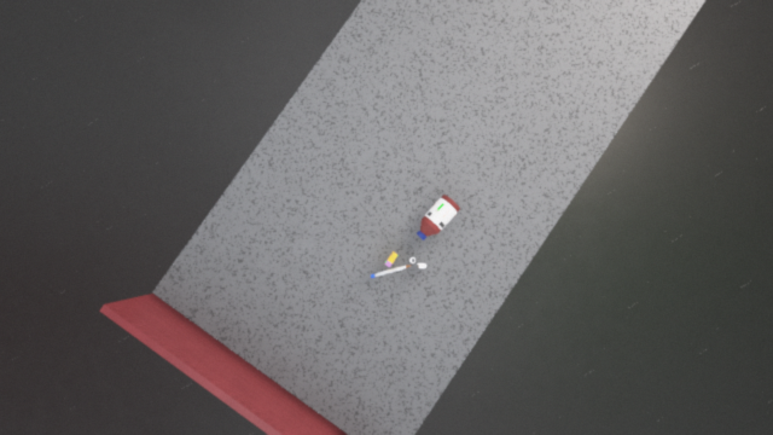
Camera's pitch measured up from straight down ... 3 deg
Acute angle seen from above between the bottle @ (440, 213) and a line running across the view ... 48 deg
